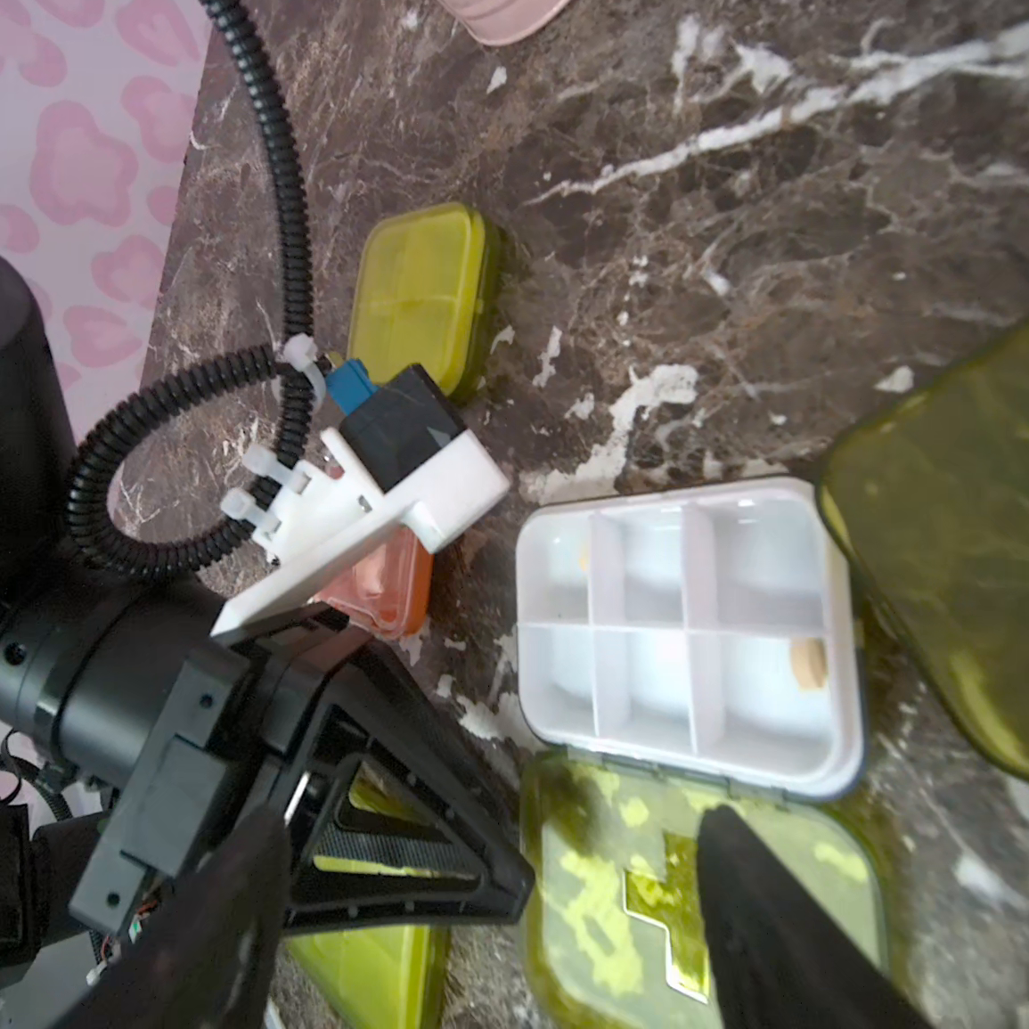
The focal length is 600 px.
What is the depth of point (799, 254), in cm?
15.6
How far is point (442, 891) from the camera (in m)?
0.163
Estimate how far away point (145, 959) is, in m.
0.064
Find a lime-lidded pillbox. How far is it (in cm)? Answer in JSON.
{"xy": [429, 258], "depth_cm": 22.8}
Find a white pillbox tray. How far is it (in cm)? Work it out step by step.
Position in the image: (673, 589)
Opposite edges: (519, 659), (852, 634)
Span in the image = sqrt((852 - 519)^2 + (659 - 634)^2) = 334 px
True span: about 8.9 cm
Distance = focal length * true span / span in the image = 600 * 8.9 / 334 = 16.0 cm
